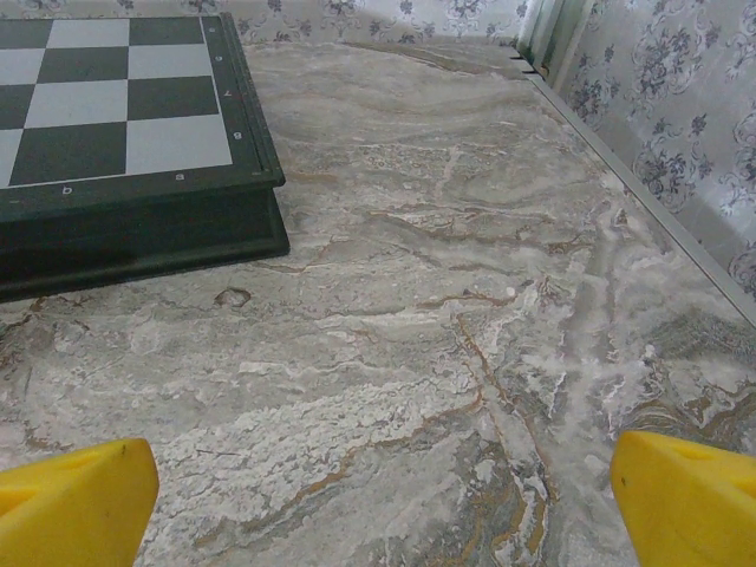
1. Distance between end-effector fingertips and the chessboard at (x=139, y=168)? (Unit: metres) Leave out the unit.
0.155
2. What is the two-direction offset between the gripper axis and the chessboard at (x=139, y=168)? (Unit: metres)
left: 0.096 and up: 0.036
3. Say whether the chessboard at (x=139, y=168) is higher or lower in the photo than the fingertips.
higher
